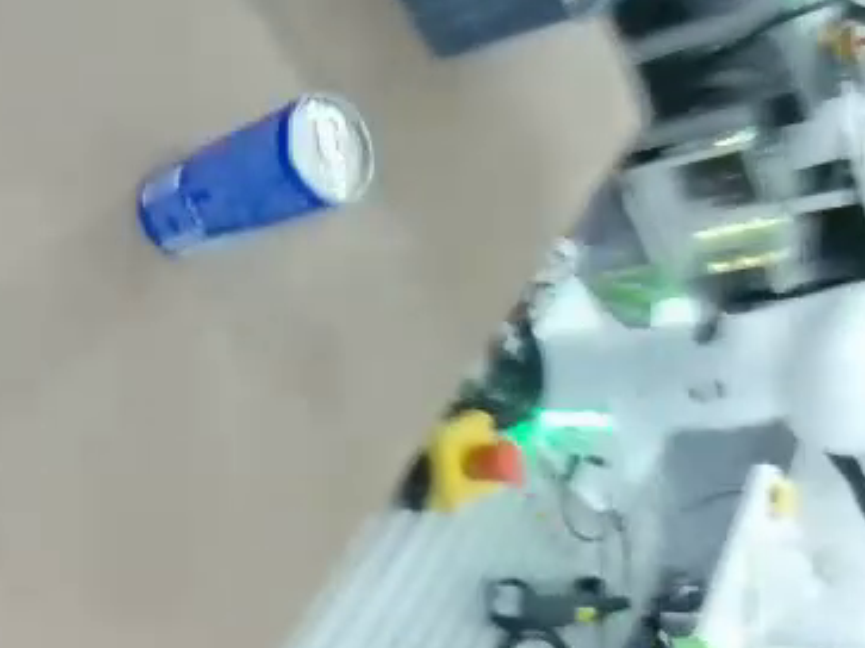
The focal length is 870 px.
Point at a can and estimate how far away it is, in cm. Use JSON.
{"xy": [301, 160], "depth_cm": 36.7}
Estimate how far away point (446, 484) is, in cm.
75.0
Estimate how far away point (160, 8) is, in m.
0.46
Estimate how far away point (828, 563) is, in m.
1.09
